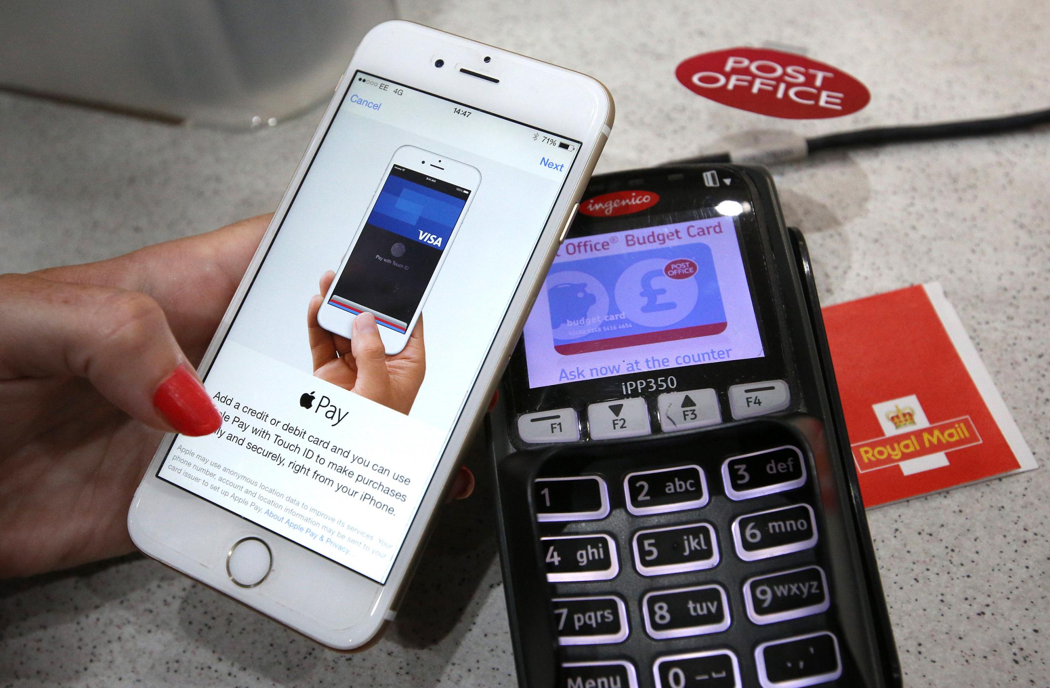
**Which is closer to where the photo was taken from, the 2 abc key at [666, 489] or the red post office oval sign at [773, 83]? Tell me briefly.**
The 2 abc key, I think.

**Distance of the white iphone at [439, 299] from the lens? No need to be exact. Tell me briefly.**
Around 21 centimetres.

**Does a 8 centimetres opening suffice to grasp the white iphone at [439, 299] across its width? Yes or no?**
yes

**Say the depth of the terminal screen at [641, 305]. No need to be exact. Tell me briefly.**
21 centimetres, roughly.

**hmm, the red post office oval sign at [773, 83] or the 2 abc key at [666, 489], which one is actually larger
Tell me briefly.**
the red post office oval sign

